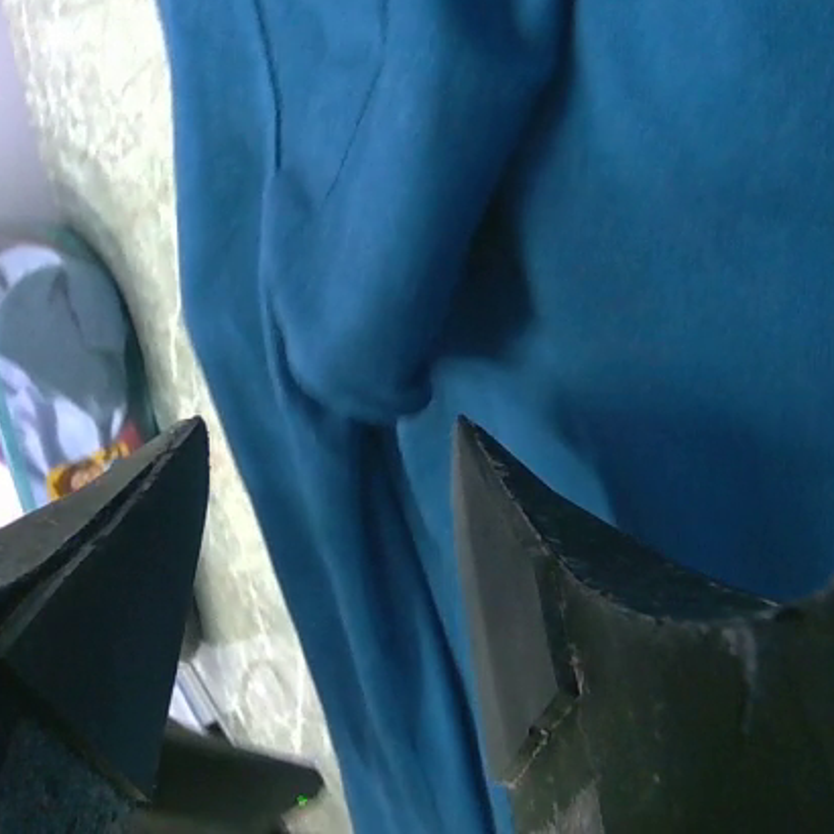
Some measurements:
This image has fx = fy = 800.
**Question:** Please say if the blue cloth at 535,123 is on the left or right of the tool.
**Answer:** right

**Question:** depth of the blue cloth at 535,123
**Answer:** around 131 mm

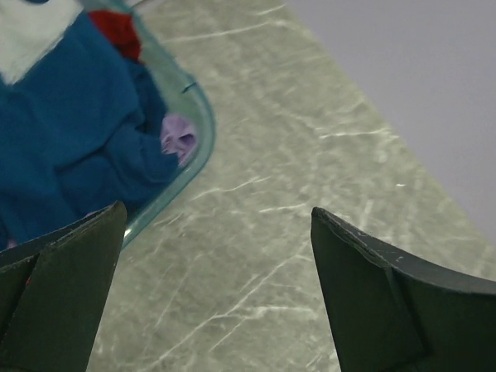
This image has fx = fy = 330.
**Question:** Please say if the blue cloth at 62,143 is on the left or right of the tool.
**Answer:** left

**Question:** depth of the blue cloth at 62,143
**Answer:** around 244 mm

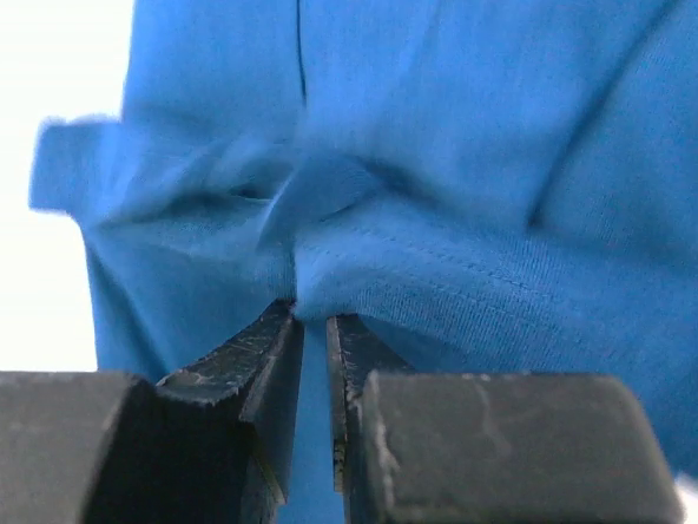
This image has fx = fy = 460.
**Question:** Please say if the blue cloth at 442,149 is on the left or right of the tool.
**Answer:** right

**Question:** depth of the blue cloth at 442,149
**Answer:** around 122 mm

